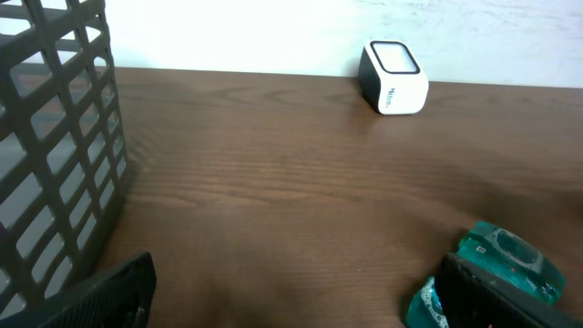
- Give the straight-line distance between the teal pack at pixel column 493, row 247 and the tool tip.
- Something like 7.5 inches.
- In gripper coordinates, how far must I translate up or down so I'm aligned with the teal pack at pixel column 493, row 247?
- Go 3.0 inches down.
